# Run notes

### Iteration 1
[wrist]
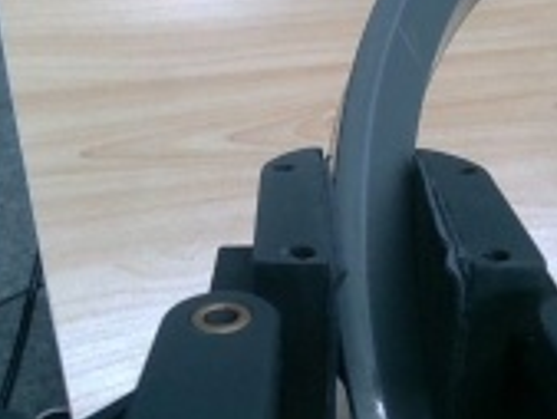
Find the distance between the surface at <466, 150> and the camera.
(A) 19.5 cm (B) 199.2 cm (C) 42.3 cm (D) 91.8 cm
(C)
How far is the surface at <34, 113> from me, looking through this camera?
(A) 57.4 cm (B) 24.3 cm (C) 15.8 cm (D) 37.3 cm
(D)

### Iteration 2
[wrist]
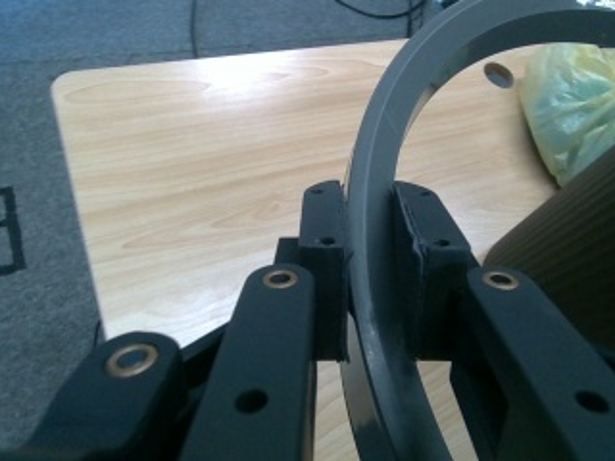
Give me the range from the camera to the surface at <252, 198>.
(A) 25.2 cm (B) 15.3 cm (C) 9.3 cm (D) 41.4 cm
(D)
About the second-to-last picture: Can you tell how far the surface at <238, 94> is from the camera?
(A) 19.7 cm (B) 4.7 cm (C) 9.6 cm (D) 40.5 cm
(D)
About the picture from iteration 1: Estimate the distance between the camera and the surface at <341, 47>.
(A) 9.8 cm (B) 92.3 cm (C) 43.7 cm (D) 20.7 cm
(C)
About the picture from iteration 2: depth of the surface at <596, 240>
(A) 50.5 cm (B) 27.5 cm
(B)
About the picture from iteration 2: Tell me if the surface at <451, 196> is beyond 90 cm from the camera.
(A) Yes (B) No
(B)
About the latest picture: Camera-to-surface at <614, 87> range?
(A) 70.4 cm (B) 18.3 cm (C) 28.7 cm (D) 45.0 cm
(D)
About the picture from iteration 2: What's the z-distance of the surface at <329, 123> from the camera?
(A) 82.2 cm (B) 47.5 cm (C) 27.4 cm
(B)
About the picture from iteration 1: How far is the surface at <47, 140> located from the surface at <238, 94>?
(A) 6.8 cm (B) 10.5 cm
(B)
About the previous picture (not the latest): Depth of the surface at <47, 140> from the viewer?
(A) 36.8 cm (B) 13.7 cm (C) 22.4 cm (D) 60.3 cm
(A)
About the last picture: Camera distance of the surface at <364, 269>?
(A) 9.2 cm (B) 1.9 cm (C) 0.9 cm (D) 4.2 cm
(A)
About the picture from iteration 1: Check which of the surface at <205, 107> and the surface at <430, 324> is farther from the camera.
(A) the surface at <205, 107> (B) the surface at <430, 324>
(A)
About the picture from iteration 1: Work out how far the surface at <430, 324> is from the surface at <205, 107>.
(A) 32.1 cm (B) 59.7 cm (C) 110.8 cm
(A)
